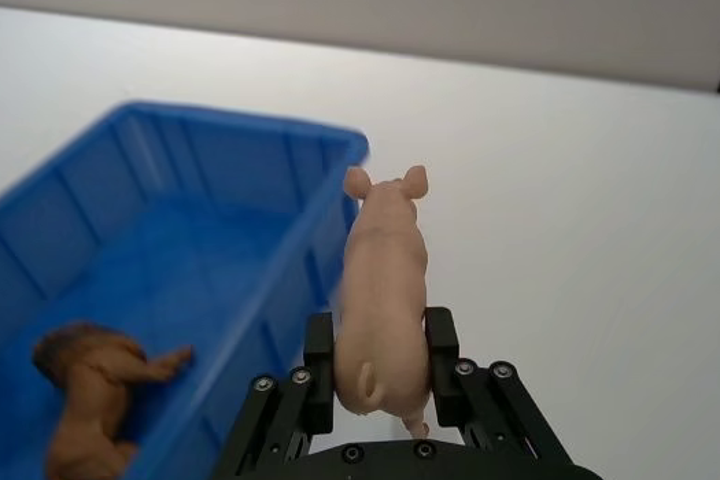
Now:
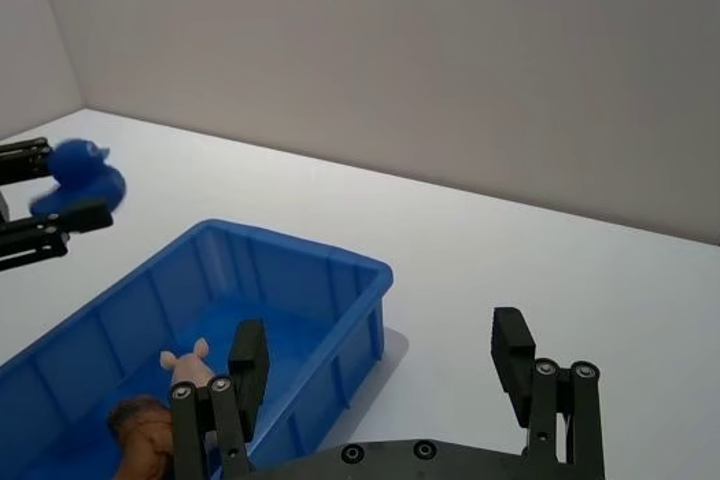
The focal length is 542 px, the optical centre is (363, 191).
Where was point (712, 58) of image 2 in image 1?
out of view
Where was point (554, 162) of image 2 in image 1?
[534, 14]
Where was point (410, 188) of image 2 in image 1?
[368, 60]
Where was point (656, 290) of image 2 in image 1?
[656, 145]
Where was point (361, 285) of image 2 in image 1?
[329, 161]
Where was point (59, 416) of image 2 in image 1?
out of view
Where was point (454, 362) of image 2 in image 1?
[444, 243]
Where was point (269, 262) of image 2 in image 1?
[212, 147]
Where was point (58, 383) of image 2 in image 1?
out of view
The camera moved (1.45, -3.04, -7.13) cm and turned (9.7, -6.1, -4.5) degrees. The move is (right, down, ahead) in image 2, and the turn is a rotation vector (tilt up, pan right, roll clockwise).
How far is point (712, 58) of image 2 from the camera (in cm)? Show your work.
Same point in image 1: out of view, so can't triangulate
Depth by eye ≈ 41.0 cm
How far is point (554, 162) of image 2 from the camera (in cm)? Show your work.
Same point in image 1: (534, 14)
Lens distortion: small
Corrected for the turn = (534, 14) rotated by (-9.7, 6.1, 4.5) degrees = (602, 122)
Shift in x = 602 - 554 = 48 px
Pixels from centre = 602 - 363 = 239 px
Depth = (focal length × move right - pixels from centre × move ahead) / shift = (542 × 1.45 - 239 × (-7.13)) / 48 = (785.9 - (-1704.07)) / 48 = 2489.97 / 48 = 51.9 cm
